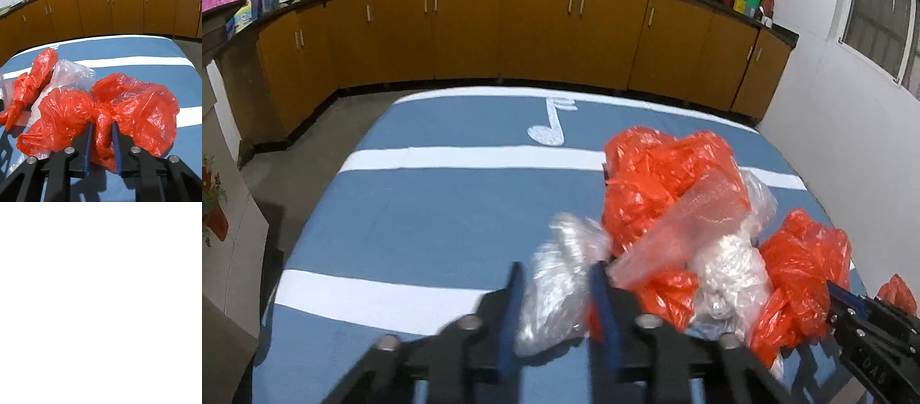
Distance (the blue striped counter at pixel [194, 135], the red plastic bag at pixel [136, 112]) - 9.0 cm
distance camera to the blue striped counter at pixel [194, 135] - 12.1 cm
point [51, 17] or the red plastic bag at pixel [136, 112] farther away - Point [51, 17]
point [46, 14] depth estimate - 118.7 cm
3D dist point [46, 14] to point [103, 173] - 170.5 cm
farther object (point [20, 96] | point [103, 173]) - Point [20, 96]
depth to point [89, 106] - 11.4 cm
